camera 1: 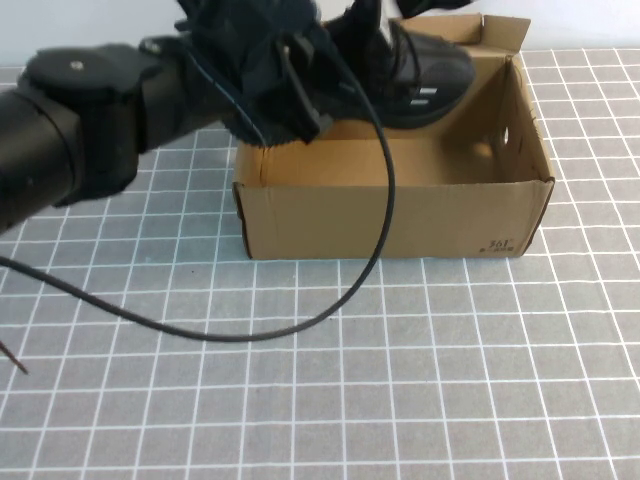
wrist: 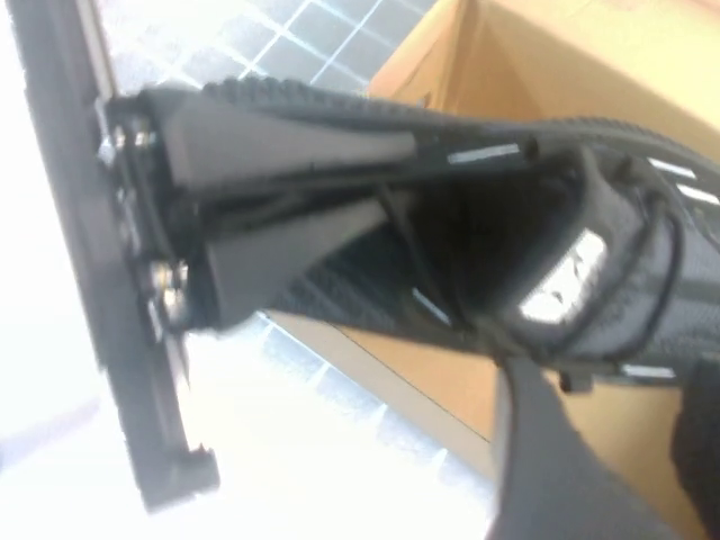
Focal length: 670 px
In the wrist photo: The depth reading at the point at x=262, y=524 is 43.8 cm.
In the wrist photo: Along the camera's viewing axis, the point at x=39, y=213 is 51.6 cm out.
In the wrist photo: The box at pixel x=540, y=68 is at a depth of 42.8 cm.
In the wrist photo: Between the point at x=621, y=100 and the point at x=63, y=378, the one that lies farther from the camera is the point at x=63, y=378.
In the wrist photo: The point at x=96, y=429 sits 46.0 cm from the camera.
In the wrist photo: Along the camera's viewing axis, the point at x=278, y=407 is 46.2 cm out.
